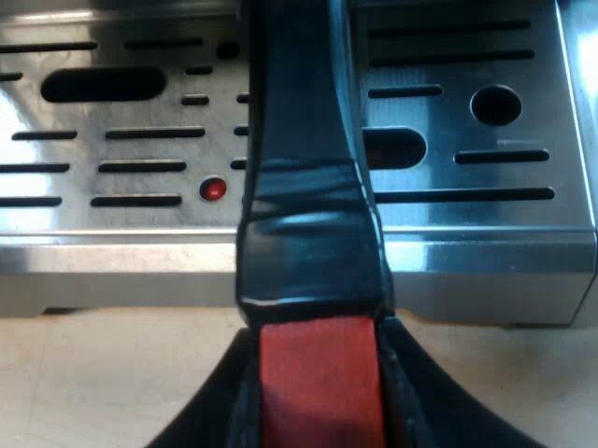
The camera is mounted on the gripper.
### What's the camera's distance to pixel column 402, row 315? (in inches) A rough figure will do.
About 10 in.

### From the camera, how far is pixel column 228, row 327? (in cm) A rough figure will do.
It's 26 cm away.

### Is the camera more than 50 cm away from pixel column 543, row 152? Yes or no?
no

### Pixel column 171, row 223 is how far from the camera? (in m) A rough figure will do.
Roughly 0.22 m from the viewpoint.

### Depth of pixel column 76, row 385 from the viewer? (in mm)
I'd estimate 259 mm.

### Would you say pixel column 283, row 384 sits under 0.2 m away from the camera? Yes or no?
yes

